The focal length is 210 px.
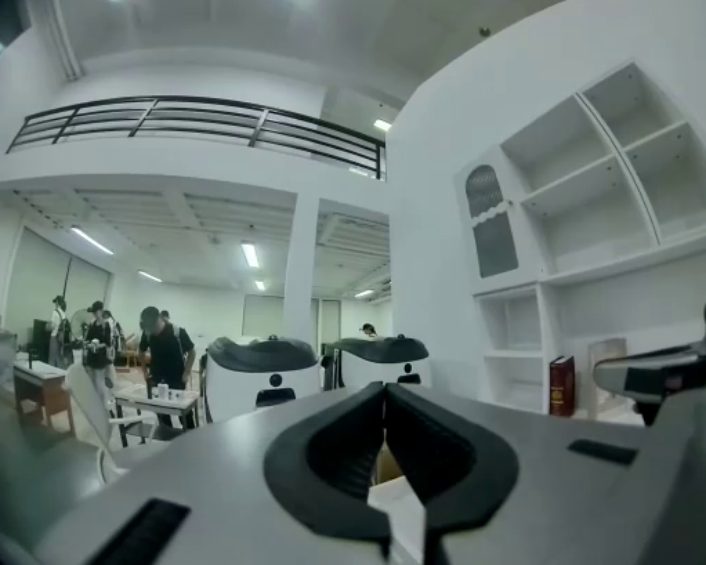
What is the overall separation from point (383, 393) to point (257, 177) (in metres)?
2.165

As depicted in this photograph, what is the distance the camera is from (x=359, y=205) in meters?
2.104

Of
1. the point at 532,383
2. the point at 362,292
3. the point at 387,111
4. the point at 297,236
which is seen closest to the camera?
the point at 532,383

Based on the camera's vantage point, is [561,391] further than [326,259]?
No

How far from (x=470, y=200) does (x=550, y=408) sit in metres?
0.916

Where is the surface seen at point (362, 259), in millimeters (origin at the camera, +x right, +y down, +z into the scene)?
(194, -486, 4278)

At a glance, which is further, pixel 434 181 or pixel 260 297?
pixel 260 297

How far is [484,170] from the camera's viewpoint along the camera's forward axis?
30.22 inches

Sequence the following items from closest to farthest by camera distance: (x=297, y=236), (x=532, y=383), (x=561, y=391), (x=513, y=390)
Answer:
(x=561, y=391)
(x=532, y=383)
(x=513, y=390)
(x=297, y=236)

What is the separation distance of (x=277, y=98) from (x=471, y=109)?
112.19 inches

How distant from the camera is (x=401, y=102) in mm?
2983

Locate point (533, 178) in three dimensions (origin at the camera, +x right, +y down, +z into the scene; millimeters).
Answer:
(864, -513, 723)

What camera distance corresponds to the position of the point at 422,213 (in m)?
1.651

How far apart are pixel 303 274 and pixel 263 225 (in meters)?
1.738

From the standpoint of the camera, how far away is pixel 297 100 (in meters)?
2.587

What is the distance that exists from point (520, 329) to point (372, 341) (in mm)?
761

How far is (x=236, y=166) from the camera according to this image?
1.716 m

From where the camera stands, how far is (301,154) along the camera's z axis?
7.297 ft

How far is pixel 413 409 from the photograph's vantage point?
0.082 metres

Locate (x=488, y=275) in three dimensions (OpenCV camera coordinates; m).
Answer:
(0.547, -0.027, 0.738)

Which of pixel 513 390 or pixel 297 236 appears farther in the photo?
pixel 297 236

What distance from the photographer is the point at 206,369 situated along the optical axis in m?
0.881

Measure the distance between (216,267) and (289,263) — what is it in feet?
13.060
